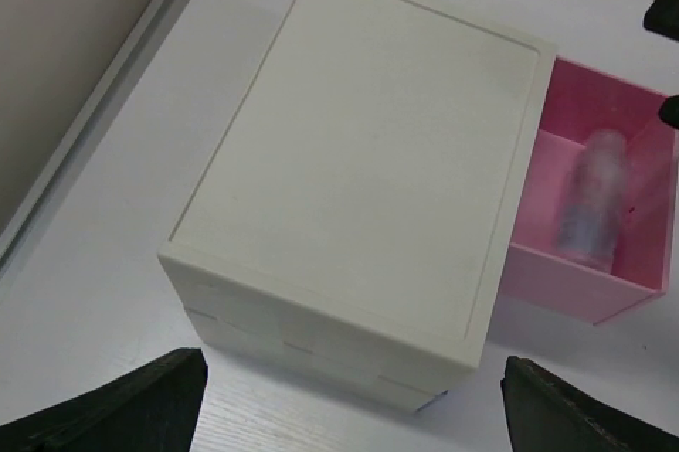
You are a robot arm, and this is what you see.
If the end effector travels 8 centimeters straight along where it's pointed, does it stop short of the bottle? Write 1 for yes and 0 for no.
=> 1
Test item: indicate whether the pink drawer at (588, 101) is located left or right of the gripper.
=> right
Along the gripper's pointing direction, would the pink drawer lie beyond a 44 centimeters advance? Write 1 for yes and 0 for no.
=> 0
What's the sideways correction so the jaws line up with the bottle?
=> right by 15.1 centimeters
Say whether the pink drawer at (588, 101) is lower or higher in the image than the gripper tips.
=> higher
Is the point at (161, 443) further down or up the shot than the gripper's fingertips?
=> down
